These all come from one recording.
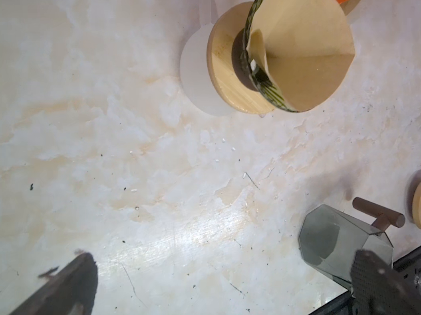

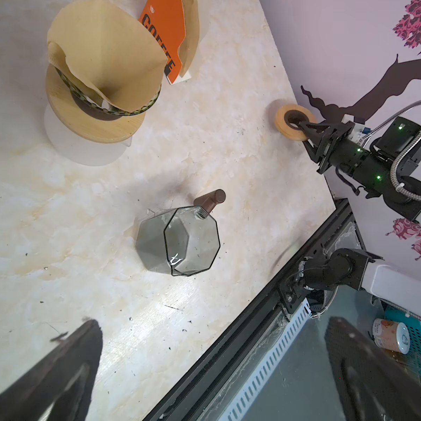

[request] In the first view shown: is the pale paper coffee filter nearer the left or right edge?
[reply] Right.
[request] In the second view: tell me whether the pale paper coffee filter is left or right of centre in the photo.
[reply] Left.
